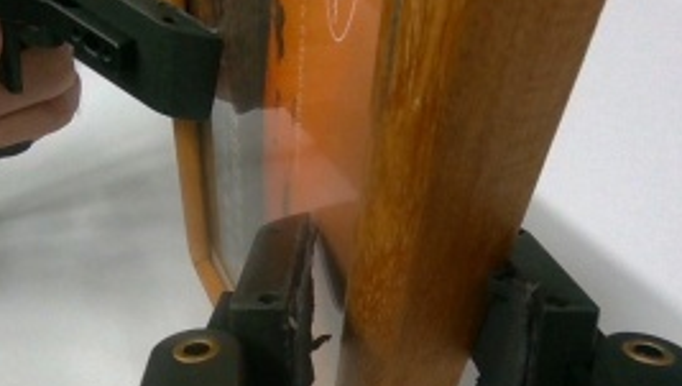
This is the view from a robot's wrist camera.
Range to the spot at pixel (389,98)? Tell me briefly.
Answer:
Looks like 0.065m.
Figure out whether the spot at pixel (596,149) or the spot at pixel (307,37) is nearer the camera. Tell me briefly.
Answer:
That would be the spot at pixel (307,37).
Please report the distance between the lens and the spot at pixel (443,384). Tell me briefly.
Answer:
Roughly 0.093m from the viewpoint.
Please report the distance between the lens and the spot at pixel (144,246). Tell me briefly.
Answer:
It's 0.278m away.
